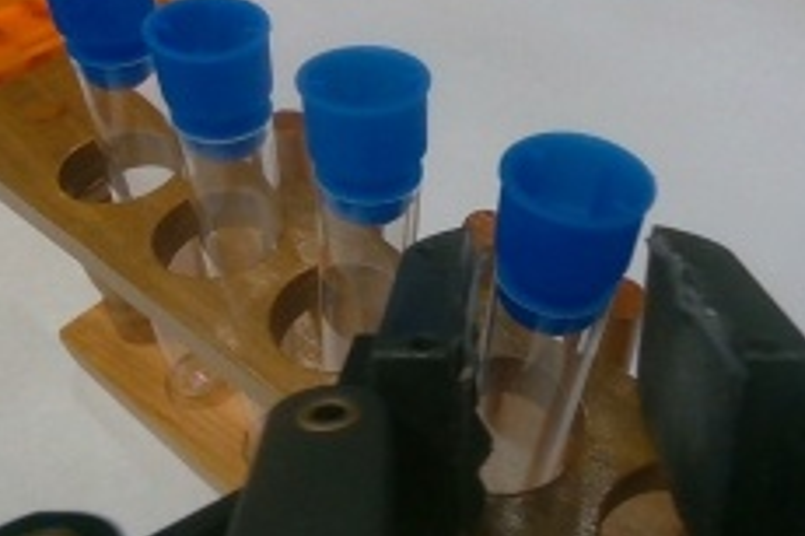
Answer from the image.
length estimate for the blue cap located at column 561, row 218: 1.9 cm
required jaw opening for the blue cap located at column 561, row 218: 1.3 cm
the blue cap located at column 561, row 218 vs the blue-capped test tube located at column 365, row 82 farther: the blue-capped test tube
